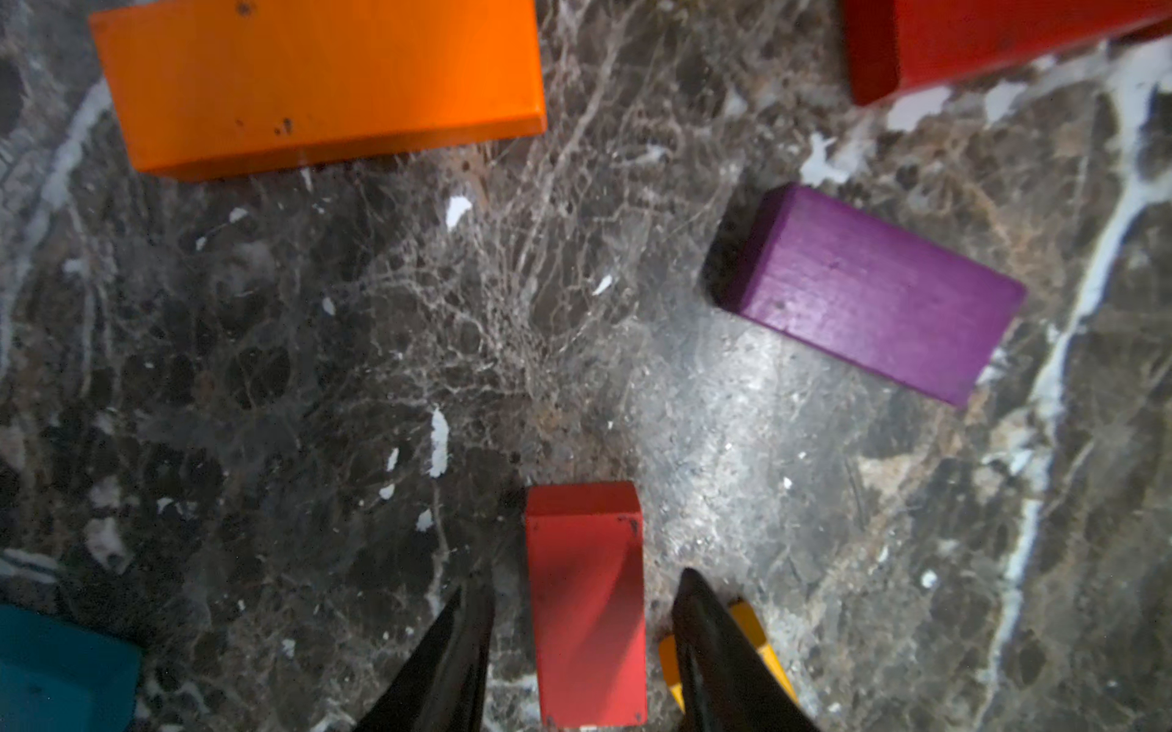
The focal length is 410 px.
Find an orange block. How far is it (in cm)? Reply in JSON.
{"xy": [246, 85], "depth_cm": 8.4}
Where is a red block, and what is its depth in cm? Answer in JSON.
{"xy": [583, 522], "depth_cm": 10.0}
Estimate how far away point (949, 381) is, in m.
0.095
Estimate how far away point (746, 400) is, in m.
0.110
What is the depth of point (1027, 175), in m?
0.100
